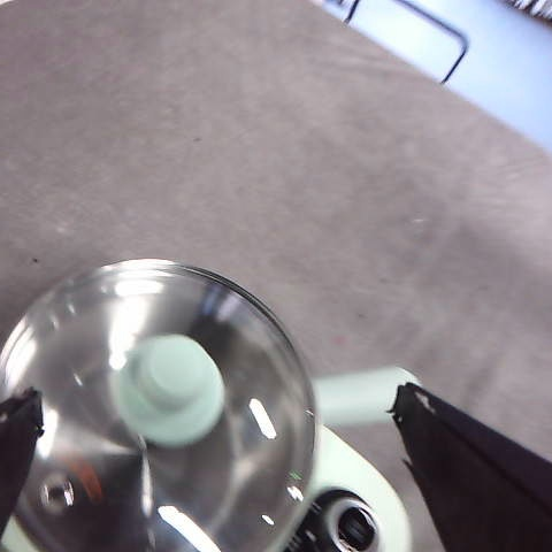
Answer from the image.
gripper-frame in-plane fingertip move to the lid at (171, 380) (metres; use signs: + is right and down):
-0.021, 0.046
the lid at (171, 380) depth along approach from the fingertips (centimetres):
8.4
